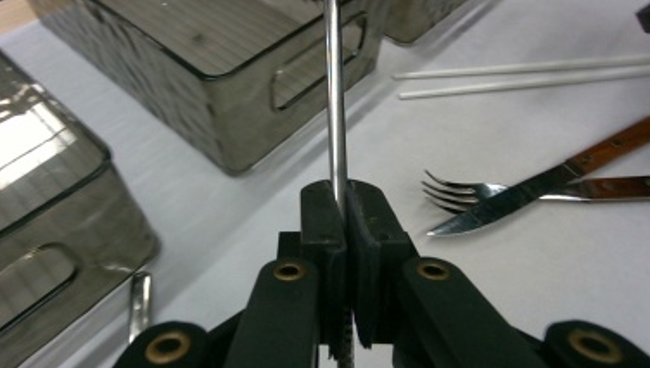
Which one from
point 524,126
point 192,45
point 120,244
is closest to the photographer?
point 120,244

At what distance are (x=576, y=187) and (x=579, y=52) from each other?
0.154m

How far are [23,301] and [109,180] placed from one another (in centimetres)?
9.5

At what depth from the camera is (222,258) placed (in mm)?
197

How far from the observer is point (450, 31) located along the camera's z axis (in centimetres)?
32.6

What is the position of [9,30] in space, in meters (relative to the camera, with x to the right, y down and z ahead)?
(-0.267, -0.130, 0.303)

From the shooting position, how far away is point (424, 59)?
0.993 feet

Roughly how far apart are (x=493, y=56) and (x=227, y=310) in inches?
10.94

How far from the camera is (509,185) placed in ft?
0.768

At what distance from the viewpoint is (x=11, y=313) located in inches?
6.72

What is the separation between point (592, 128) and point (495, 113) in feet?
0.214

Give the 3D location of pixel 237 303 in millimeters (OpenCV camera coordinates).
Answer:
(-43, 59, 184)

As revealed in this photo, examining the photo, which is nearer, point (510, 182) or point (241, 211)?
point (241, 211)

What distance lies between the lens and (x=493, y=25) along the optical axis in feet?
1.096

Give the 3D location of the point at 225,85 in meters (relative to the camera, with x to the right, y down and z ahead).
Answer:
(-0.045, -0.045, 0.169)

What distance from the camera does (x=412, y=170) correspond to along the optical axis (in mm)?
238

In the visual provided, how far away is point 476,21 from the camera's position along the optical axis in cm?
33.6

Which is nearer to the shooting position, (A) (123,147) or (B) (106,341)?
(B) (106,341)

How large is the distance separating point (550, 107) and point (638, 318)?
0.489ft

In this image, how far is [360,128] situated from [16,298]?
214 millimetres

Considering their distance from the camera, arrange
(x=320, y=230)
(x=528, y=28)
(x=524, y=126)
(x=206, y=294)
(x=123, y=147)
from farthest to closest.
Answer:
(x=528, y=28), (x=524, y=126), (x=123, y=147), (x=206, y=294), (x=320, y=230)

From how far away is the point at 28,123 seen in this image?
0.784ft

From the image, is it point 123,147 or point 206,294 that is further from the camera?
point 123,147
